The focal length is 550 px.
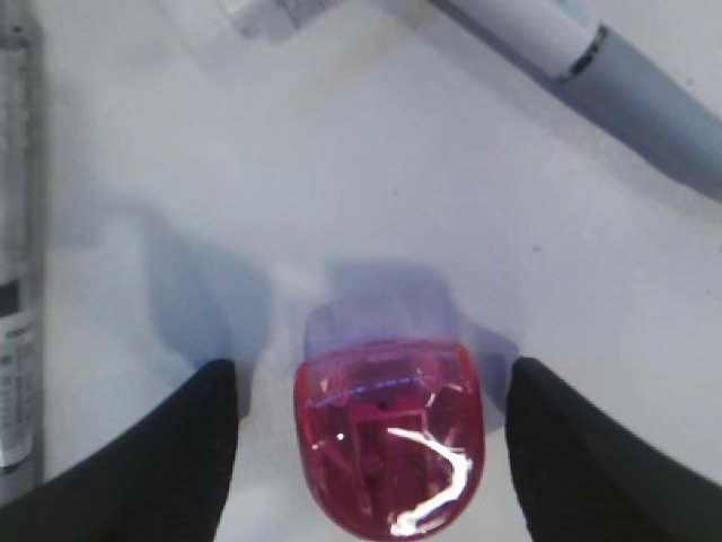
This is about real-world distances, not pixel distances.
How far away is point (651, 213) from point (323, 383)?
7.5cm

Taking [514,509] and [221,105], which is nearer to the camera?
[221,105]

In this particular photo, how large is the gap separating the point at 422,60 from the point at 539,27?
0.021 meters

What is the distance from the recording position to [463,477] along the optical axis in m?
0.110

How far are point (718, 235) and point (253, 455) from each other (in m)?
0.112

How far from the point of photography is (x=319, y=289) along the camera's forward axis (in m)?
0.116

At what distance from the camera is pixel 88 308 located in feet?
0.376

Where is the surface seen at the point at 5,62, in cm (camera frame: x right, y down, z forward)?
(-5.9, -3.2, 9.3)

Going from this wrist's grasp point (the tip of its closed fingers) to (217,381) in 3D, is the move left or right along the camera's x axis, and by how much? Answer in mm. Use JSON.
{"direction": "left", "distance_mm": 30}

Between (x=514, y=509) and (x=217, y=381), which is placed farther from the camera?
(x=514, y=509)

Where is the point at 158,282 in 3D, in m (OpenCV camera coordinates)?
(-0.041, 0.006, 0.114)

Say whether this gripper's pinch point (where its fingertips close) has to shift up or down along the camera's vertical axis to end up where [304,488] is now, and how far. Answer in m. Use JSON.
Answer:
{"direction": "down", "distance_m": 0.024}

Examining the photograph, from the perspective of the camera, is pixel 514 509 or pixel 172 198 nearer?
pixel 172 198

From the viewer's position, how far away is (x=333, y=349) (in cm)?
12.0

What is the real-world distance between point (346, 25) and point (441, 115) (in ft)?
0.079

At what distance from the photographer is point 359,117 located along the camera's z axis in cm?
10.6

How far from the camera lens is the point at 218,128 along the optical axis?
0.344 ft

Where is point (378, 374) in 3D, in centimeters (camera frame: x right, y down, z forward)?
(0.3, 2.4, 10.9)

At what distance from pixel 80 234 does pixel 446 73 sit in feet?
0.253

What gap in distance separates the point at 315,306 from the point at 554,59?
6.5 cm

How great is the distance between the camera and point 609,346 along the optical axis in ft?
0.405

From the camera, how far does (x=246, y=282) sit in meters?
0.115

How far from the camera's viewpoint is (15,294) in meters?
0.106

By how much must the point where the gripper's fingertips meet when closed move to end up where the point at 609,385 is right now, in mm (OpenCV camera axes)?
(54, -2, 6)

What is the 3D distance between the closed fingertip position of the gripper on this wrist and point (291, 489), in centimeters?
3.2
